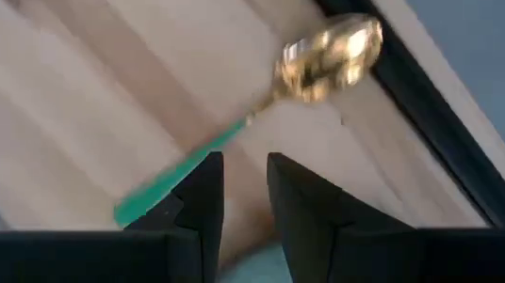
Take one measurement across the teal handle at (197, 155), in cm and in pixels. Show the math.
True span ≈ 11.1 cm
Endpoints: (116, 220), (243, 119)
Span in the image = √((243 - 116)² + (220 - 119)²) = 162 px
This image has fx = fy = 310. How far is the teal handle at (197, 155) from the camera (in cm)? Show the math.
Depth = focal length × true span / span in the image = 310 × 11.1 / 162 = 21.2 cm
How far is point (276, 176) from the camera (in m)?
0.093
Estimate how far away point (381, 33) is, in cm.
18.7
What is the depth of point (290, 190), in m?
0.082
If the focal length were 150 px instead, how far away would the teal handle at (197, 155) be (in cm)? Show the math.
Depth = focal length × true span / span in the image = 150 × 11.1 / 162 = 10.3 cm
